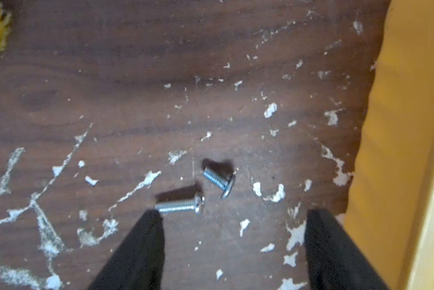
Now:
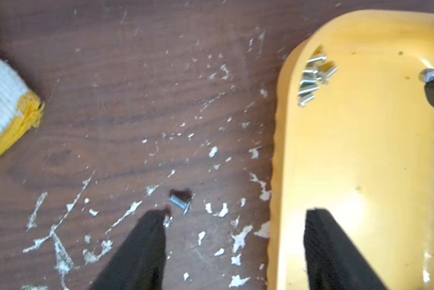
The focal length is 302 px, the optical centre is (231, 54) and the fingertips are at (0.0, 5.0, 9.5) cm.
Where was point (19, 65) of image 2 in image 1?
out of view
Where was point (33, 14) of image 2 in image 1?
out of view
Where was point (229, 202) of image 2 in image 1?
[287, 183]
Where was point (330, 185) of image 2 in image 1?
out of view
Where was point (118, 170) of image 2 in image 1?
[128, 125]
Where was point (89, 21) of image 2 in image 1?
out of view
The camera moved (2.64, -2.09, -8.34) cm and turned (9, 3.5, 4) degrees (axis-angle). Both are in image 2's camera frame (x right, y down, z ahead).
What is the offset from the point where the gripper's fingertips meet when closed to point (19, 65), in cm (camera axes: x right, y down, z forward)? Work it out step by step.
Same point in image 1: out of view, so can't triangulate
Depth by eye ≈ 20.8 cm
Right of the camera = (x − centre x) × depth / focal length = (19 − 231) × 20.8 / 302 = -14.6 cm
Down from the camera = (y − centre y) × depth / focal length = (65 − 54) × 20.8 / 302 = 0.8 cm
From the fingertips = (right, down, depth) − fingertips = (-14.6, 0.8, 20.8) − (0.0, 5.0, 9.5) = (-14.6, -4.2, 11.3) cm
Is that point where the fingertips would close? no
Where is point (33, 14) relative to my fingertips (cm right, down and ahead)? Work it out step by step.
Same point in image 1: out of view, so can't triangulate
Depth by eye ≈ 20.9 cm
Right of the camera ≈ -13.7 cm
Down from the camera ≈ -2.6 cm
From the fingertips = (right, down, depth) − fingertips = (-13.7, -2.6, 20.9) − (0.0, 5.0, 9.5) = (-13.7, -7.6, 11.4) cm
Is that point where the fingertips would close? no
